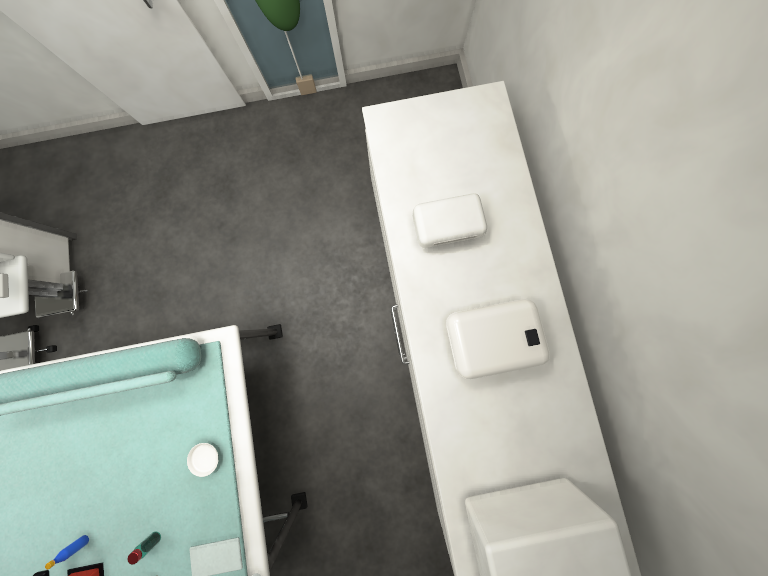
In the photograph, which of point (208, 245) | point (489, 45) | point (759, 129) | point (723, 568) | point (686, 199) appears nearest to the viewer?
point (759, 129)

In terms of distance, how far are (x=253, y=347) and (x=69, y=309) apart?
5.186ft

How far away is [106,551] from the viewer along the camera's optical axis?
61.39 inches

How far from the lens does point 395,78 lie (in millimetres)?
2759

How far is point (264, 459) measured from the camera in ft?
7.665

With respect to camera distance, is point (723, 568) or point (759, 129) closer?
point (759, 129)

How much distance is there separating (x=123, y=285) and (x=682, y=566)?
4.287 meters

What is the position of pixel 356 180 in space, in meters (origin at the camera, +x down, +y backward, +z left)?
(-1.019, -2.632, 0.261)

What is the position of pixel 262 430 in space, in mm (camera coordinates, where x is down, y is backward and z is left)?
(1214, -2365, 1035)

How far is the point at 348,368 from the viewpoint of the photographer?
2418mm

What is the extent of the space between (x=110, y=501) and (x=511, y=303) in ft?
8.234

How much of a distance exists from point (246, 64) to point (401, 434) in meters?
3.472

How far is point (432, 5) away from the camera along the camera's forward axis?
7.400ft

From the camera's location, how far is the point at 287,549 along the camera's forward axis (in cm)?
224.9

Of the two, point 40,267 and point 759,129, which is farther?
point 40,267

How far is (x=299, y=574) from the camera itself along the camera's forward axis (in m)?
2.225

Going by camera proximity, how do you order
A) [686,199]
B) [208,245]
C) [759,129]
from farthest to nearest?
1. [208,245]
2. [686,199]
3. [759,129]

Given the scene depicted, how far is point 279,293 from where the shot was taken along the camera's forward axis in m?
2.509

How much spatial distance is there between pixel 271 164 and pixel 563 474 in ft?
10.482

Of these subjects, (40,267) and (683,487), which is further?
(40,267)

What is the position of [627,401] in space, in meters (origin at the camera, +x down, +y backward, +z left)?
(0.626, -1.532, -1.344)

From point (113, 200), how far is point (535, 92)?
12.071 feet

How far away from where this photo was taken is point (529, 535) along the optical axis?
3.697 ft
